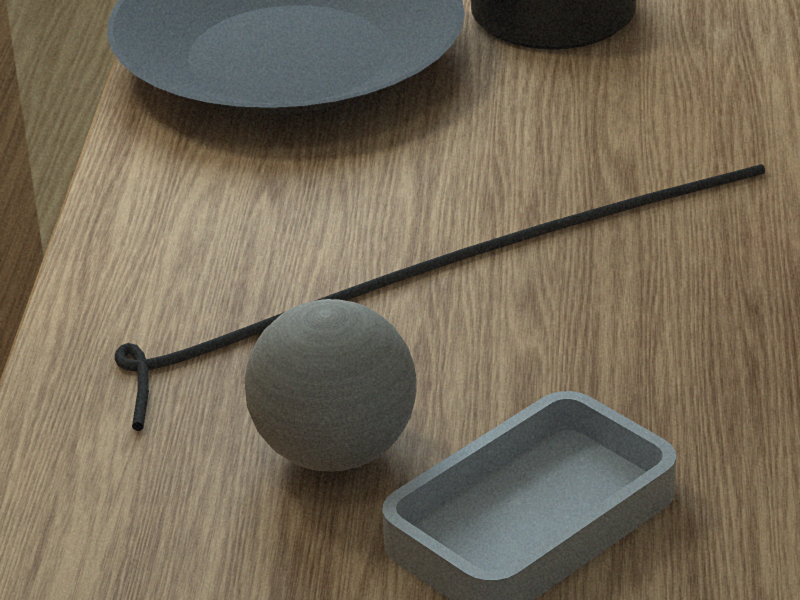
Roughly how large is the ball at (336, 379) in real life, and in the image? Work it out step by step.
Real size: about 6.6 cm
Opposite edges: (270, 446), (391, 324)
Size in the image = sqrt((391 - 270)^2 + (446 - 324)^2) = 172 px
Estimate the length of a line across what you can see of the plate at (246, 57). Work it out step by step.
Real size: about 15.9 cm
Opposite edges: (116, 57), (440, 57)
Size in the image = 440 - 116 = 324 px
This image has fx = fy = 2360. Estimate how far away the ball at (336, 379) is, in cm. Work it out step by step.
Depth = focal length * real size / size in the image = 2360 * 6.6 / 172 = 90.6 cm
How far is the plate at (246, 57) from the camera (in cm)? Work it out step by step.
Depth = focal length * real size / size in the image = 2360 * 15.9 / 324 = 115.8 cm
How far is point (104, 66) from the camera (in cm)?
285.6
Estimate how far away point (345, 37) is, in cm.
120.5
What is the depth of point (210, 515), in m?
0.906
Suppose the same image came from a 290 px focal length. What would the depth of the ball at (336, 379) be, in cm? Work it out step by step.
Depth = focal length * real size / size in the image = 290 * 6.6 / 172 = 11.1 cm
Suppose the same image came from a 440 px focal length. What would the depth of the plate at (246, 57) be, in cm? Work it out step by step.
Depth = focal length * real size / size in the image = 440 * 15.9 / 324 = 21.6 cm
